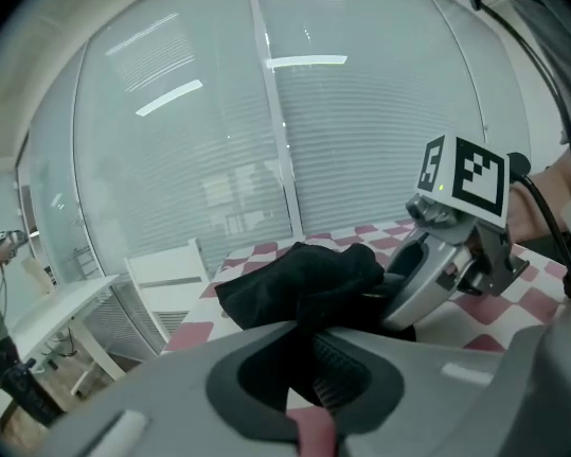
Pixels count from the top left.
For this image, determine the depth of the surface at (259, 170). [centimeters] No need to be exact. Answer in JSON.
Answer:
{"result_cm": 51}
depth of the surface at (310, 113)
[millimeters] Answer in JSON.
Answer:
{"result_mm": 469}
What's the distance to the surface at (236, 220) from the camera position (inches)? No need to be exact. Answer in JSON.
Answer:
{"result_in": 22}
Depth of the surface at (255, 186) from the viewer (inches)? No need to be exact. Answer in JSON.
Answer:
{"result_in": 21}
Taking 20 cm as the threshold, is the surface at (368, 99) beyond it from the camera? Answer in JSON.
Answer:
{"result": true}
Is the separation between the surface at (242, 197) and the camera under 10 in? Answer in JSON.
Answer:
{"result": false}
